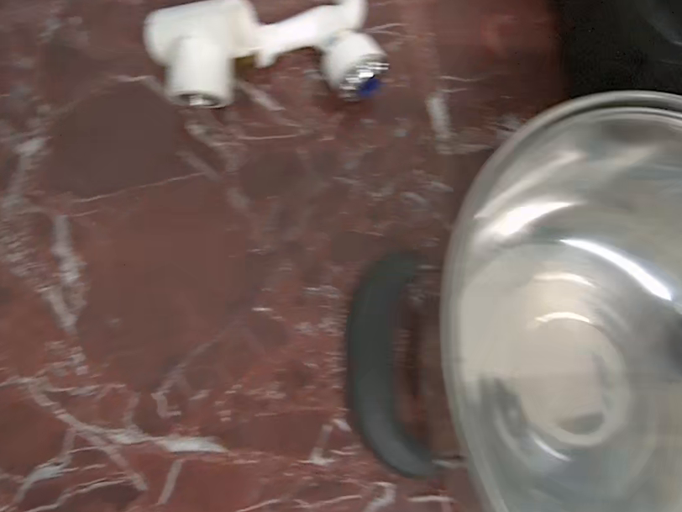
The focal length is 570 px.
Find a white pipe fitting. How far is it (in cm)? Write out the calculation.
Location: (259, 46)
Edge pixels: (159, 64), (371, 37)
Apparent size = sqrt((371 - 159)^2 + (64 - 37)^2) = 214 px
Physical size ≈ 13.8 cm
Distance = focal length * physical size / apparent size = 570 * 13.8 / 214 = 36.8 cm
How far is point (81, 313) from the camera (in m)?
0.321
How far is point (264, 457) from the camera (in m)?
0.315
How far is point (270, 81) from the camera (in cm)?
39.6
